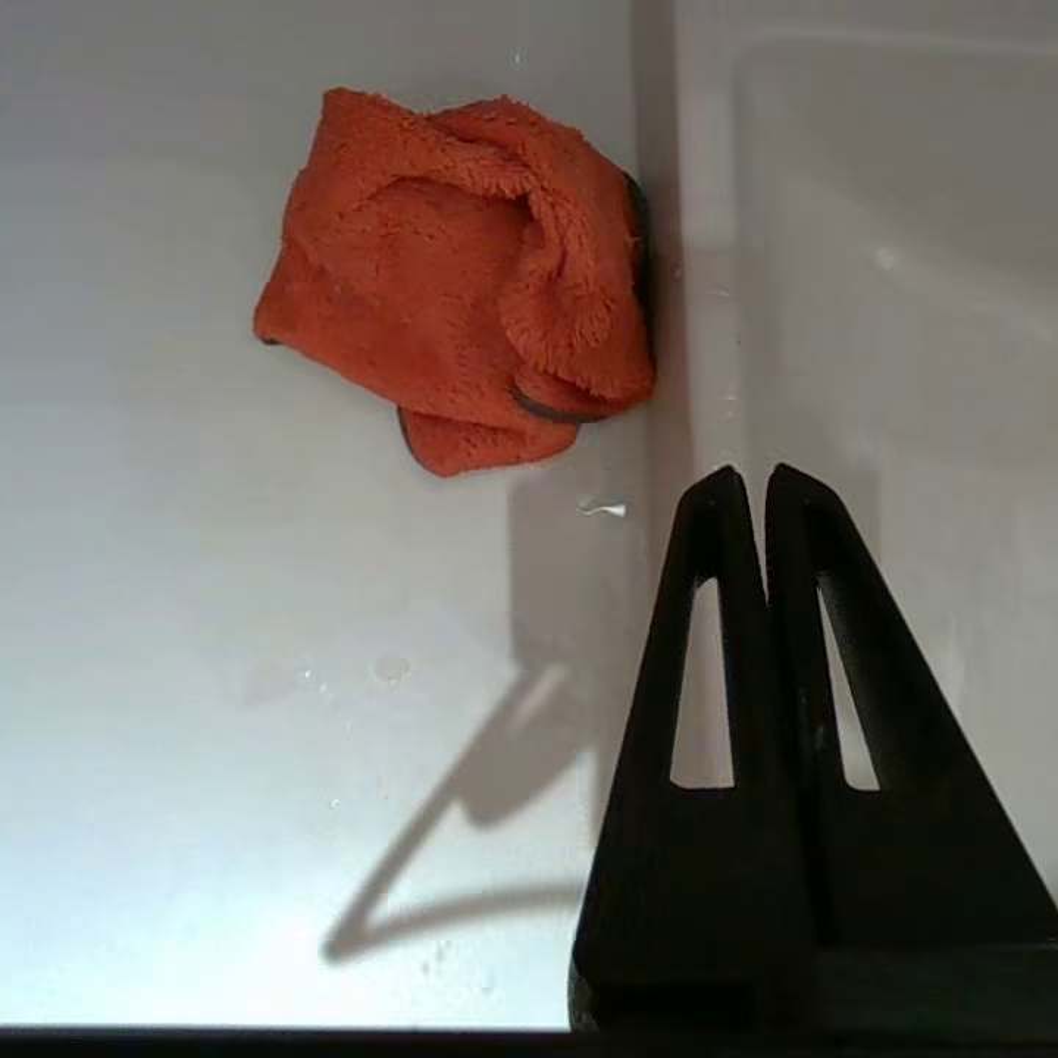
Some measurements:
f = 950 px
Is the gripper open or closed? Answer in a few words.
Closed, or very nearly so.
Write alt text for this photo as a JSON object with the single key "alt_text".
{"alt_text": "A crumpled orange-red cloth on a pale, glossy surface, with black gripper fingers at the lower right."}
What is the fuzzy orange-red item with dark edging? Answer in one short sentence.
It is a crumpled cloth.
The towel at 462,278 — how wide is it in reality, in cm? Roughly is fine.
~11 cm
